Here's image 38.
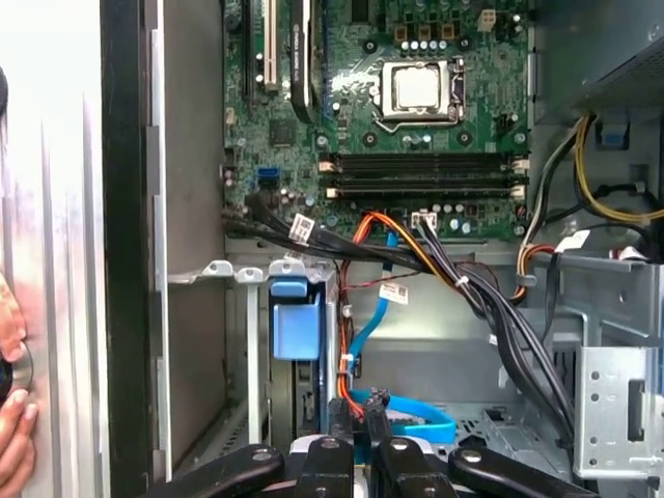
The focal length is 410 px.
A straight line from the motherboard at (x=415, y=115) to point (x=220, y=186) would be 6.5 inches long.
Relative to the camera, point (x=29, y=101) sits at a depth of 14.4 inches.
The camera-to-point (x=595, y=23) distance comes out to 9.6 inches.
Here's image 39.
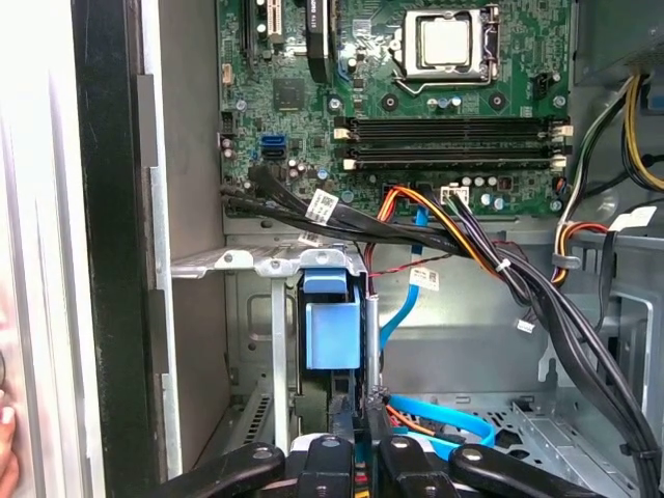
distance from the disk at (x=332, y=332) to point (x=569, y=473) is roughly 7.1 inches
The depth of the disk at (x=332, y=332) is 6.3 inches.
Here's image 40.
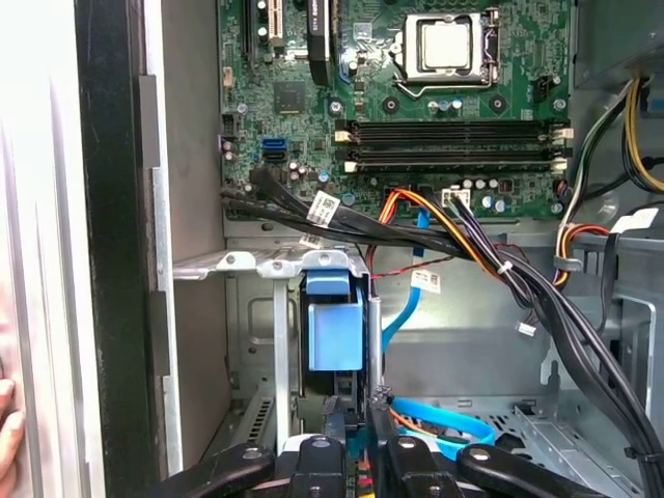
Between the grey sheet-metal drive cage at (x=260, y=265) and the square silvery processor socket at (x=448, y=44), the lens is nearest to the grey sheet-metal drive cage.
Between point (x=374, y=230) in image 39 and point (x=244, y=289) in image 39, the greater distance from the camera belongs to point (x=244, y=289) in image 39.
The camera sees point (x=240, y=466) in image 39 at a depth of 4.0 inches.
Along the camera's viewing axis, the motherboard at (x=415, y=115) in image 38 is 12.7 inches out.
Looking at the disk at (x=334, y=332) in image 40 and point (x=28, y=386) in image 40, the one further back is point (x=28, y=386) in image 40.
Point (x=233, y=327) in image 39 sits 12.5 inches from the camera.
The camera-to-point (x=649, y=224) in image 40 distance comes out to 8.3 inches.
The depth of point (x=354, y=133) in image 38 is 13.0 inches.
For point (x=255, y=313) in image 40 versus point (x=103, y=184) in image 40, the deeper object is point (x=255, y=313) in image 40.
